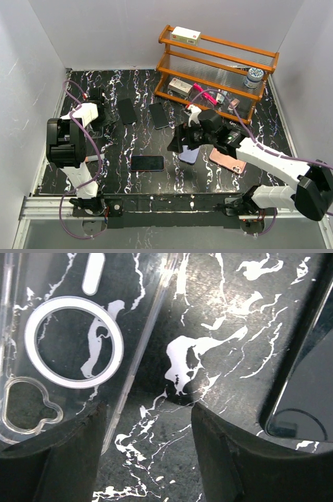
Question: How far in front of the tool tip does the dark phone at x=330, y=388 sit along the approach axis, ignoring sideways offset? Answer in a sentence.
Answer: The fingertips would draw level with the dark phone at x=330, y=388 after a forward move of 6 millimetres.

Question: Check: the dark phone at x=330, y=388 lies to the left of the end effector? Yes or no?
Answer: No.

